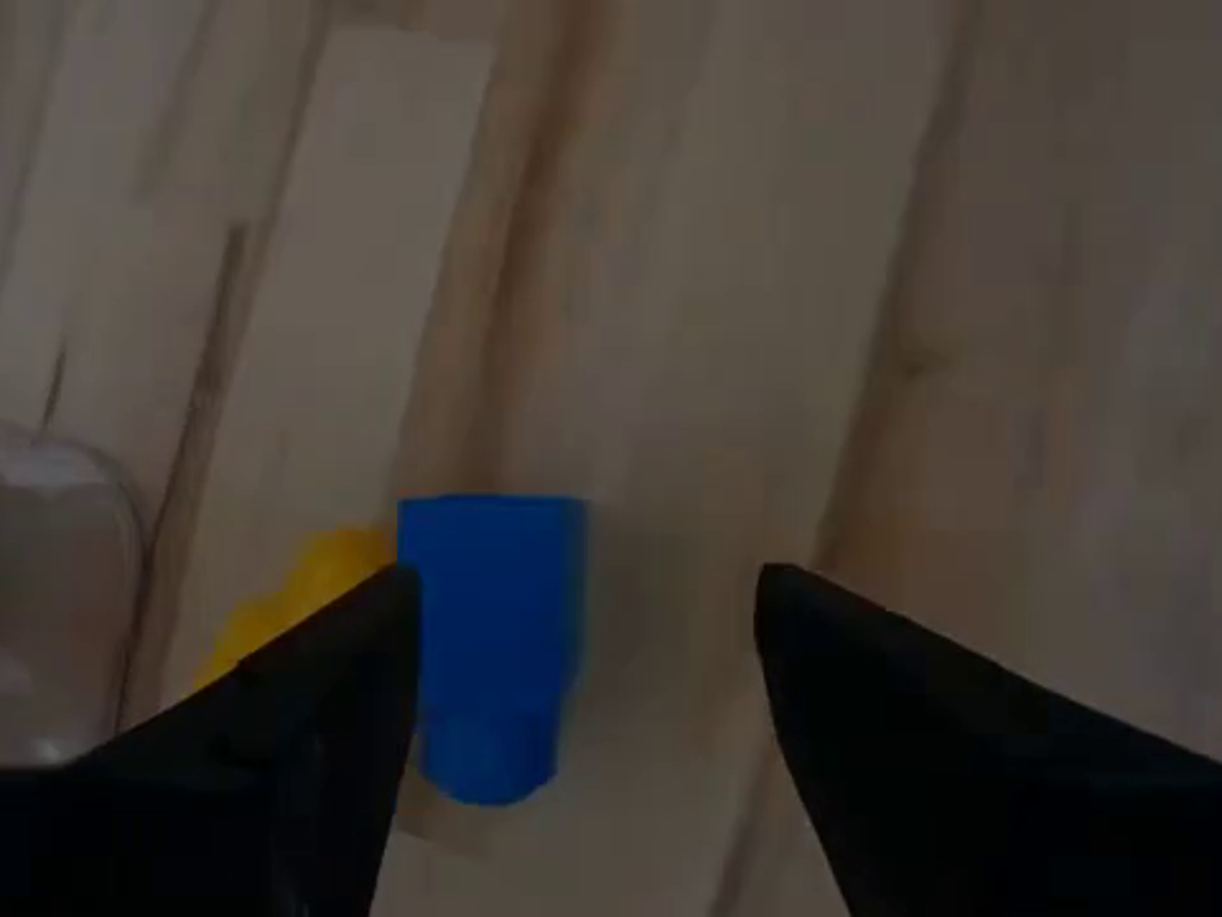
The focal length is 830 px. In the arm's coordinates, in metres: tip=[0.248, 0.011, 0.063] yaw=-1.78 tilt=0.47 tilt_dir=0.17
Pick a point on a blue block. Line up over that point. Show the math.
Blue block: at (490, 638)
Where the gripper would land: (634, 583)
Offset right in the picture ≈ -0.024 m
Offset up in the picture ≈ -0.008 m
Picture right, in the arm's axes = (cos(yaw), sin(yaw)) = (cos(-1.78), sin(-1.78)) = (-0.208, -0.978)
Picture up, in the arm's axes = (-sin(yaw), cos(yaw)) = (0.978, -0.208)
Move = offset right × picture right + offset up × picture up = -0.024 × (-0.208, -0.978) + (-0.008) × (0.978, -0.208) = (-0.003, 0.025) m
New position = tip + move = (0.248, 0.011) + (-0.003, 0.025) = (0.245, 0.036) m
Distance to move = √((-0.003)² + 0.025²) = 0.025 m
Already lined up (within 0.02 m)? 0.025 ≥ 0.02, so no
